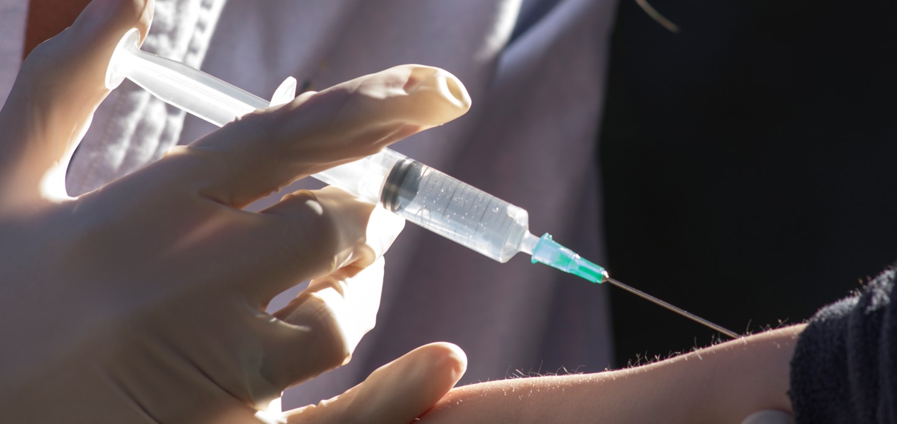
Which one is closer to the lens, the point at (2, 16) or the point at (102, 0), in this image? point at (102, 0)
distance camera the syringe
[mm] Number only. 227
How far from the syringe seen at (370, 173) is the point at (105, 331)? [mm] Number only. 67
